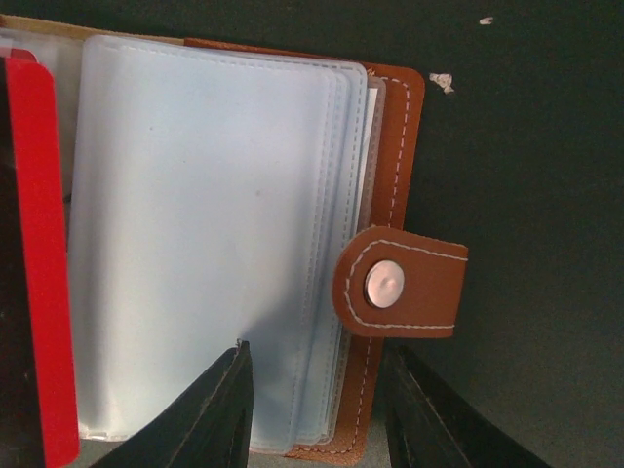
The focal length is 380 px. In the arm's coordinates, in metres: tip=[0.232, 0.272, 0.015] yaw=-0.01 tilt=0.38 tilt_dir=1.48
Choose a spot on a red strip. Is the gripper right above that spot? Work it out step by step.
Red strip: at (39, 263)
Spot straight below the gripper: (319, 368)
Error right in the picture ~ -0.058 m
Error up in the picture ~ 0.029 m
Picture right, in the arm's axes = (cos(yaw), sin(yaw)) = (cos(-0.01), sin(-0.01)) = (1.000, -0.010)
Picture up, in the arm's axes = (-sin(yaw), cos(yaw)) = (0.010, 1.000)
Move = error right * picture right + error up * picture up = -0.058 * (1.000, -0.010) + 0.029 * (0.010, 1.000) = (-0.058, 0.030) m
New position = tip + move = (0.232, 0.272) + (-0.058, 0.030) = (0.174, 0.302) m
Distance to move = sqrt((-0.058)**2 + 0.030**2) = 0.065 m
Lined up (within 0.02 m)? 0.065 >= 0.02, so no
